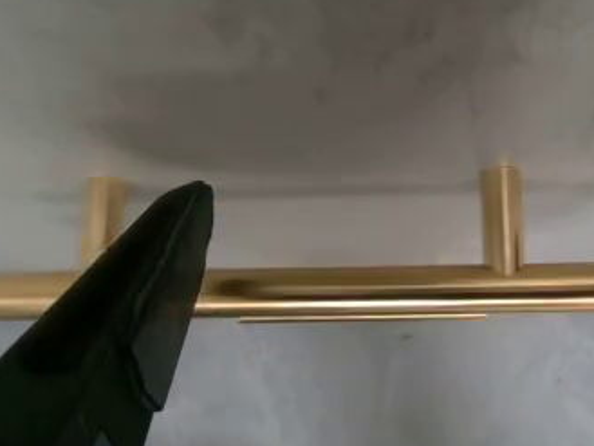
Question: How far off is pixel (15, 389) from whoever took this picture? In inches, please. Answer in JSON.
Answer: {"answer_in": 3.4}

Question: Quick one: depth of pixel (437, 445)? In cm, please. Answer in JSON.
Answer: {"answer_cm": 50.5}

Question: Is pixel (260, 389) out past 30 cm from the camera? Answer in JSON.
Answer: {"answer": true}

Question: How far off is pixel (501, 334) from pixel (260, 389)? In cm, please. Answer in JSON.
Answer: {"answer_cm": 22.1}

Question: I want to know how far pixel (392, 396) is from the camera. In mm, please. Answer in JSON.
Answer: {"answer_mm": 520}

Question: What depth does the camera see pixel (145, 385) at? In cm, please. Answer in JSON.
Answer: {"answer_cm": 10.1}

